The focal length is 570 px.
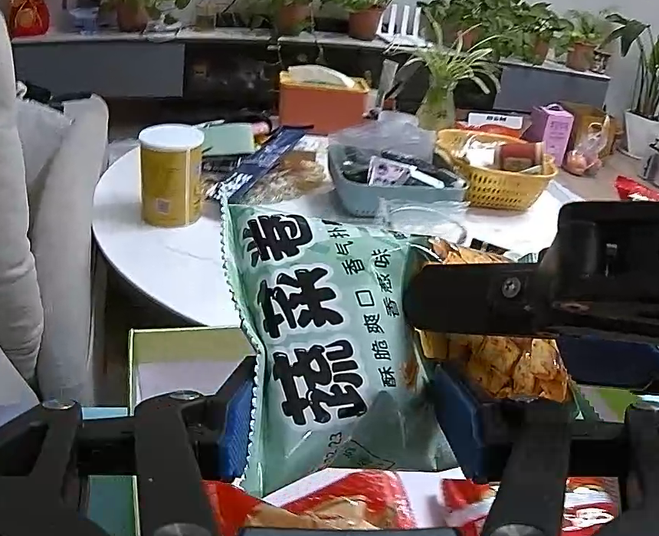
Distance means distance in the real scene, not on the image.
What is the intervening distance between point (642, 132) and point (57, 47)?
2683 mm

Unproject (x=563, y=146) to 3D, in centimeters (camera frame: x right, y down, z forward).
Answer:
(101.8, -52.0, 231.7)

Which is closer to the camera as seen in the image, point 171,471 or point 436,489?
point 171,471

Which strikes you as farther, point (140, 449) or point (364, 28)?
point (364, 28)

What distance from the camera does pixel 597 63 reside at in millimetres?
2494

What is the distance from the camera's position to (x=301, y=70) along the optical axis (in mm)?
1065

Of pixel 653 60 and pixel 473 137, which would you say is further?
pixel 653 60

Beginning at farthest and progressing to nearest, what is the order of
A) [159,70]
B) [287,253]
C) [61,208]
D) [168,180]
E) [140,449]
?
[159,70], [168,180], [61,208], [287,253], [140,449]

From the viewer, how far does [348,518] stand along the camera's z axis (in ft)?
0.77

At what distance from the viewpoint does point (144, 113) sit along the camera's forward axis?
202.3cm

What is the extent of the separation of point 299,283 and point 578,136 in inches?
100.85

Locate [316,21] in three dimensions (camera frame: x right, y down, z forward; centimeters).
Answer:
(-5.6, -99.5, 217.6)

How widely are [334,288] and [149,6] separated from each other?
2.08 meters

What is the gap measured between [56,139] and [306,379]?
1.727 feet

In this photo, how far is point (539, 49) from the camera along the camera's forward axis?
2.33m

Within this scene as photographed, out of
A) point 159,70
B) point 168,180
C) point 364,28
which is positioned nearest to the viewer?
point 168,180

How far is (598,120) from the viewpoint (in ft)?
7.76

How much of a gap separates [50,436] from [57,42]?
6.950 ft

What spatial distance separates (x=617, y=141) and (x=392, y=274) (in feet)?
10.01

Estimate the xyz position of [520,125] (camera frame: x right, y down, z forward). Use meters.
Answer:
(0.814, -0.602, 2.302)

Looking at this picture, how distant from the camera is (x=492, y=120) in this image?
222.8 cm

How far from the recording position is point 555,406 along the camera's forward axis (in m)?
0.10

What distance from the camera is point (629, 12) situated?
8.292ft
